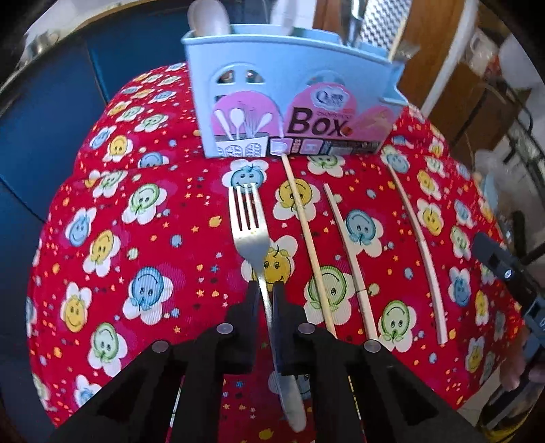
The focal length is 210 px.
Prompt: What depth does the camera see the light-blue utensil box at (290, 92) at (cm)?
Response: 12

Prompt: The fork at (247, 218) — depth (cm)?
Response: 14

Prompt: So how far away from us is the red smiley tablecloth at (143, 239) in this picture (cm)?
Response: 13

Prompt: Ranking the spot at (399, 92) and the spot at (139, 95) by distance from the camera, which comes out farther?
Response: spot at (139, 95)

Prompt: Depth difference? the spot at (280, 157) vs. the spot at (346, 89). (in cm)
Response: 6

